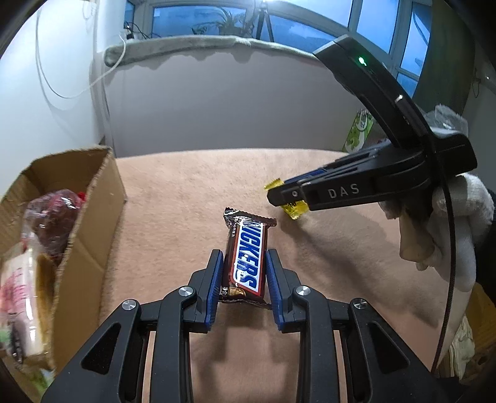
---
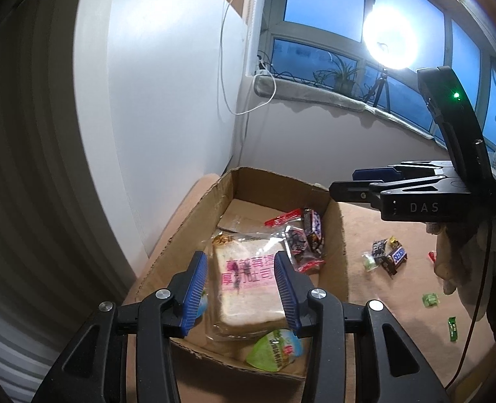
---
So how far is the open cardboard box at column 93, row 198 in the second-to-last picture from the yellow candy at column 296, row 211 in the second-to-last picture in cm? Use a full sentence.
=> A straight line from the open cardboard box at column 93, row 198 in the second-to-last picture to the yellow candy at column 296, row 211 in the second-to-last picture would be 18.3 cm long.
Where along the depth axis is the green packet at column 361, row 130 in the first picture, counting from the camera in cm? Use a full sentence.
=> The green packet at column 361, row 130 in the first picture appears at a camera distance of 75.4 cm.
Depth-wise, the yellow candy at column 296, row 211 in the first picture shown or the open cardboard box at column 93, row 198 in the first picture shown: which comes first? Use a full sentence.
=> Of the yellow candy at column 296, row 211 in the first picture shown and the open cardboard box at column 93, row 198 in the first picture shown, the one in front from the camera's view is the open cardboard box.
